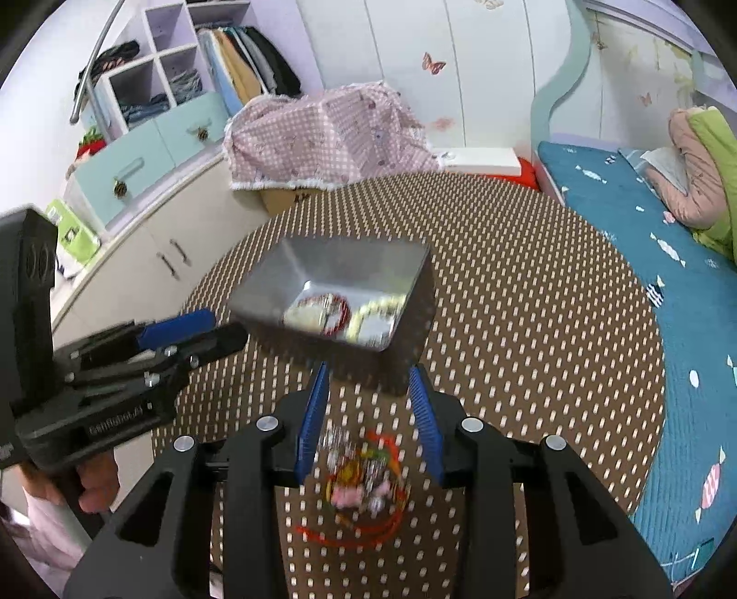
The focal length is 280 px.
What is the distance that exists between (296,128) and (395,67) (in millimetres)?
766

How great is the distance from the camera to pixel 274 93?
108.7 centimetres

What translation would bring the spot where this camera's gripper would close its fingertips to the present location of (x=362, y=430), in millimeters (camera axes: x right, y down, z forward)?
(-5, 54, 55)

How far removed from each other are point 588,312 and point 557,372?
7.2 cm

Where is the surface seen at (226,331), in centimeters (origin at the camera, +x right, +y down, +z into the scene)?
(-7.7, 1.7, 14.0)

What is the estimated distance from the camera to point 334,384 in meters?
0.214

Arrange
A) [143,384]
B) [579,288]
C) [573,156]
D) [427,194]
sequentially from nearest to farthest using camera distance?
[143,384], [579,288], [427,194], [573,156]

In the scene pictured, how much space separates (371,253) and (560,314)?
0.562ft

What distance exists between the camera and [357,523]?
0.138 meters

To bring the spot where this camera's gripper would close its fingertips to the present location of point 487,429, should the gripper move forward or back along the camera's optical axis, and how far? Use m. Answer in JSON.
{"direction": "back", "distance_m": 0.058}

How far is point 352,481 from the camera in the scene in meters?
0.147

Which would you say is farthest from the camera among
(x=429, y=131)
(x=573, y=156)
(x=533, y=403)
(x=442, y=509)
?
(x=429, y=131)

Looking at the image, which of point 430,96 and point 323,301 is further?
point 430,96

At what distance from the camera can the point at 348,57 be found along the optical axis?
3.594 feet

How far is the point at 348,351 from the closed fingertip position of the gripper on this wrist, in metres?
0.039

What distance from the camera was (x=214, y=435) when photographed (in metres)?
0.200

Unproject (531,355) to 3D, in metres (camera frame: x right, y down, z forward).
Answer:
(0.124, 0.042, 0.188)

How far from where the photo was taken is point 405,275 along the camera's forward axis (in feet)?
0.763

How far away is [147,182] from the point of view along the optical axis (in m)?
0.719

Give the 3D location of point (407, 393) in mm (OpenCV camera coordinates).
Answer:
(28, 67, 196)

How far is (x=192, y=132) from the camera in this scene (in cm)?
82.9

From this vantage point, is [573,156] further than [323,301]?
Yes

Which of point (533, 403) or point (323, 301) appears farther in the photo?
point (323, 301)

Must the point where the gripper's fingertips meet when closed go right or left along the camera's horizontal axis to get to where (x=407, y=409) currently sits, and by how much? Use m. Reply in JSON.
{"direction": "right", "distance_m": 0.026}

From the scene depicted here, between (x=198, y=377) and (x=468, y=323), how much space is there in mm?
267

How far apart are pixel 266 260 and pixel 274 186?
0.945 m

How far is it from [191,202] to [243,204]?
0.853ft
